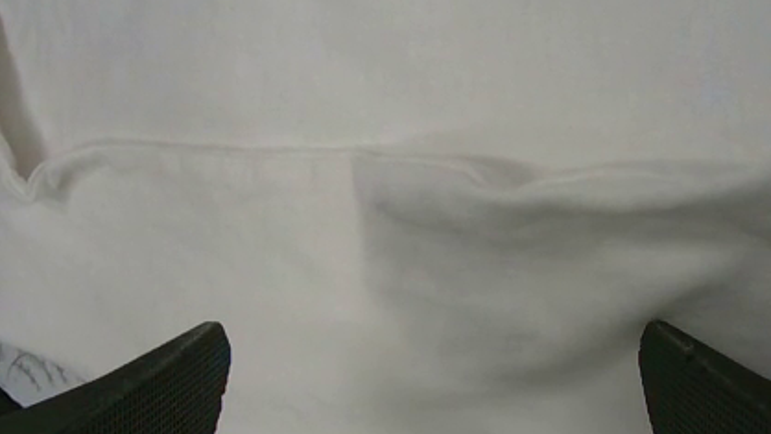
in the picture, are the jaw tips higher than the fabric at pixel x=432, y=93 no
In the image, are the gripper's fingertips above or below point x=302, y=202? below
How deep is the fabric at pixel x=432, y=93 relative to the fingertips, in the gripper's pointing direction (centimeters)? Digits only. 6
